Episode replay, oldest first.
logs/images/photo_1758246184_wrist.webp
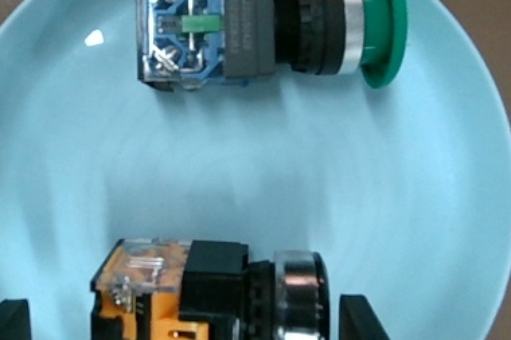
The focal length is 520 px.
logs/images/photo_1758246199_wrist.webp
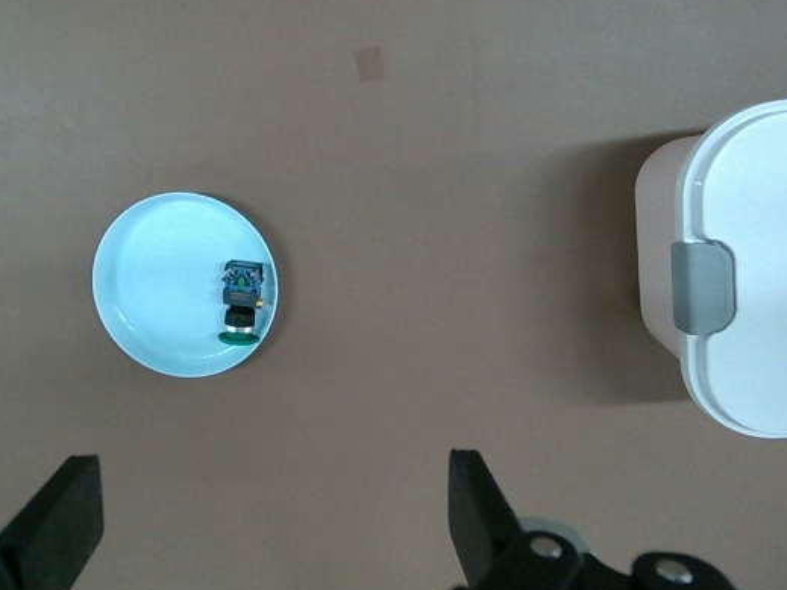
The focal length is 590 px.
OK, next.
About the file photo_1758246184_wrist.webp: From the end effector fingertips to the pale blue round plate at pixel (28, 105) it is 83 millimetres.
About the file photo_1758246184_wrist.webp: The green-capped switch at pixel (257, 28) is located 89 millimetres from the end effector's fingertips.
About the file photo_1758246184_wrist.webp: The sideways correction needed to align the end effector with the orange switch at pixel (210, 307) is 7 millimetres to the right.
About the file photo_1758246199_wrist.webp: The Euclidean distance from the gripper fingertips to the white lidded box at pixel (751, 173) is 385 millimetres.
